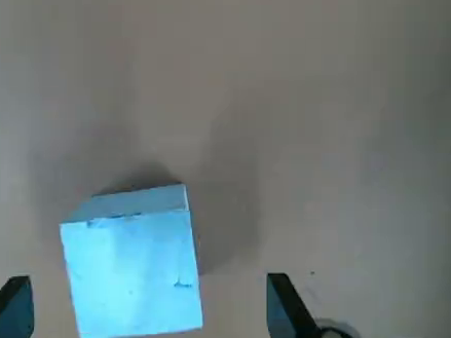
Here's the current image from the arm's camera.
Input: Side offset from my fingertips to the blue foam block at (133, 262)? Measure in centimetres.
Output: left: 1.2 centimetres
Input: Please estimate how far the blue foam block at (133, 262) lies ahead of the gripper tips along its pointing axis. Measure in centimetres.
Output: 3.3 centimetres
